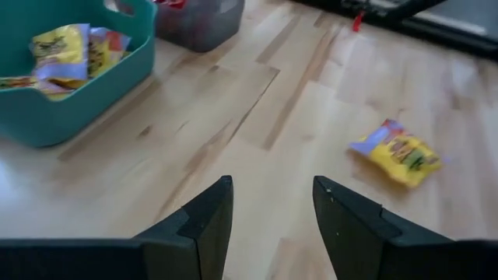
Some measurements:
- Would you say the yellow candy packet located at (391, 147) is less than 34 cm from the gripper's fingertips?
- yes
